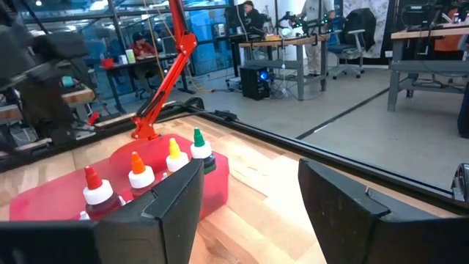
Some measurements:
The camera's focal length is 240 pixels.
- Gripper needs to go left or right to reach the bottle located at [103, 201]? Reply in plain English.
- Left, no doubt.
- how far in front of the tool tip is the bottle located at [103, 201], along the approach
No need to be exact. Reply in plain English.
- About 12 centimeters along the axis.
- In the gripper's frame, what's the up/down move from the current aim to the bottle located at [103, 201]? No need to be exact. Reply in plain English.
- Target offset 10 centimeters down.
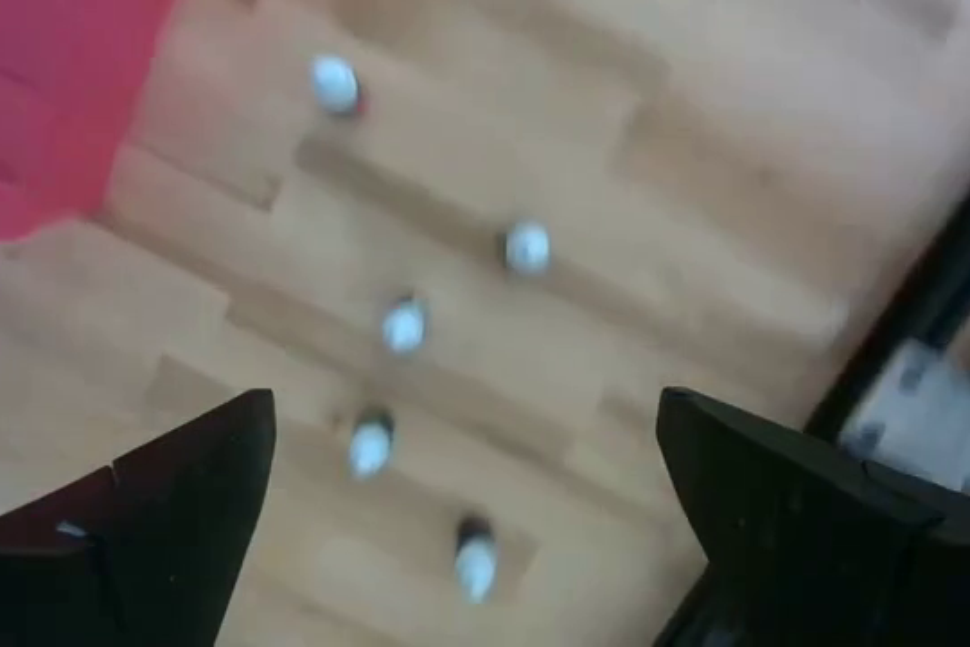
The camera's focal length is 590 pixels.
- Gripper needs to go left or right to reach the white cap located at [331, 72]? Reply in plain English.
- Left, no doubt.
- how far in front of the tool tip is the white cap located at [331, 72], along the approach
No need to be exact. Reply in plain English.
- About 15 centimeters along the axis.
- In the gripper's frame, what's the up/down move from the current aim to the white cap located at [331, 72]? No need to be exact. Reply in plain English.
- Target offset 7 centimeters up.
